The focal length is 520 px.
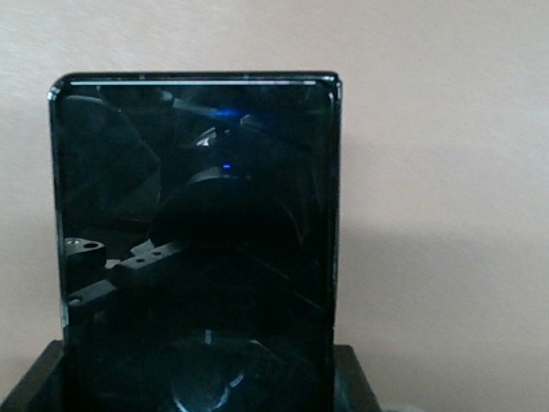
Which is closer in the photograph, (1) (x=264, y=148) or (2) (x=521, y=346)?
(1) (x=264, y=148)

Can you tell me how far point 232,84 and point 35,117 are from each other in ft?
0.32

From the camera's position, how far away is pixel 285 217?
0.407 feet

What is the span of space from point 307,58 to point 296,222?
3.55 inches

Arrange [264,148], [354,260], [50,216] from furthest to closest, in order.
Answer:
[354,260]
[50,216]
[264,148]

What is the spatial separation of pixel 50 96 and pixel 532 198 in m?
0.18

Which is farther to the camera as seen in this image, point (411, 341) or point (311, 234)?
point (411, 341)

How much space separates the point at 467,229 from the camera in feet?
0.69

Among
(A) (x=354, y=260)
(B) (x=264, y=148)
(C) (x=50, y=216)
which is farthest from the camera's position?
(A) (x=354, y=260)

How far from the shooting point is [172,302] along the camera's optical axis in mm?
128

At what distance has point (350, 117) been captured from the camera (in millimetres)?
198

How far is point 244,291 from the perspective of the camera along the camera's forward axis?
0.13 m

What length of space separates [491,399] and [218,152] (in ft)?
0.54

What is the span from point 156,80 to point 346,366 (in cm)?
8.8

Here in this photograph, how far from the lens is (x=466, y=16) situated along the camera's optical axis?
202 mm

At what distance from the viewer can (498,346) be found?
0.22 metres

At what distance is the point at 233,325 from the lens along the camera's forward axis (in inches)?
5.10

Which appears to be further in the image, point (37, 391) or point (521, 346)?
point (521, 346)

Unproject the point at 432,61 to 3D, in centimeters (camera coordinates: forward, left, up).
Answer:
(20.1, -6.0, 5.6)

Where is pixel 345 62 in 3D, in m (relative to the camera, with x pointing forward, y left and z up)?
(0.195, -0.026, 0.054)

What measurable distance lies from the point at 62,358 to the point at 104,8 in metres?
0.12

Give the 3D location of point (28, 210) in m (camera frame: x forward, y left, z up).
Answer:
(0.180, 0.088, -0.002)

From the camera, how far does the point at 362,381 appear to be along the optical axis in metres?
0.14
